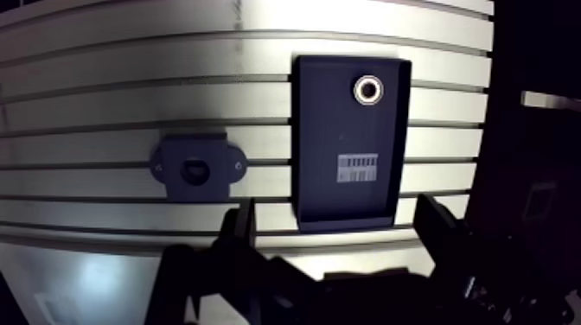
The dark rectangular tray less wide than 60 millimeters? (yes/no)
No.
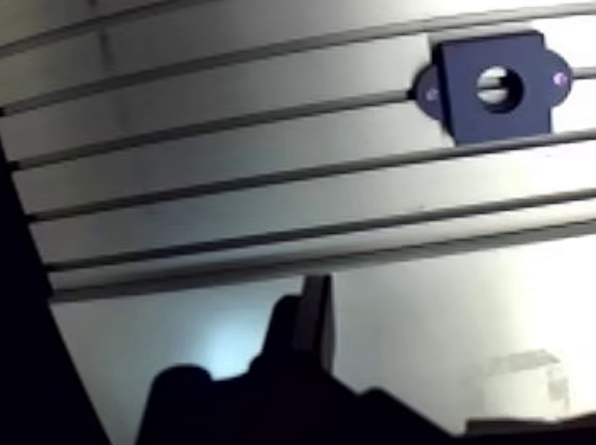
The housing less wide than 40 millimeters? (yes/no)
No.
